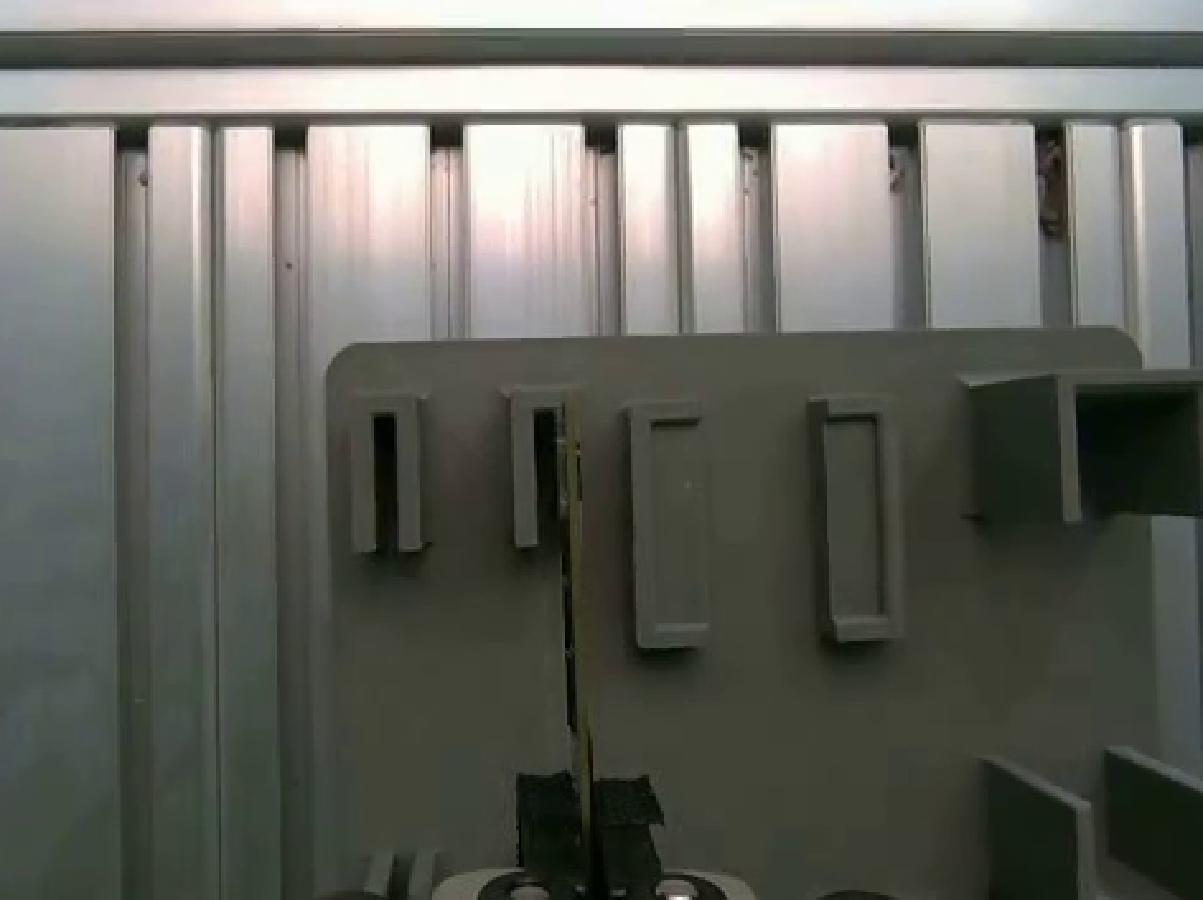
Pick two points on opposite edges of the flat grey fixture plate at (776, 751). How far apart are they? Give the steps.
Real span ≈ 20.7 cm
Edges: (333, 639), (1150, 622)
Apparent span = sqrt((1150 - 333)^2 + (639 - 622)^2) = 817 px
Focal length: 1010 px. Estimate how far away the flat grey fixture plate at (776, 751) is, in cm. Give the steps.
Depth = focal length * real span / apparent span = 1010 * 20.7 / 817 = 25.6 cm
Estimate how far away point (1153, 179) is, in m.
0.266
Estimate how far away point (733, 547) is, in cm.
25.1
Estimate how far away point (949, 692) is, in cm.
25.2
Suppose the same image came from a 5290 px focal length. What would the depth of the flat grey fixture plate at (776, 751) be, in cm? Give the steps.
Depth = focal length * real span / apparent span = 5290 * 20.7 / 817 = 134.0 cm
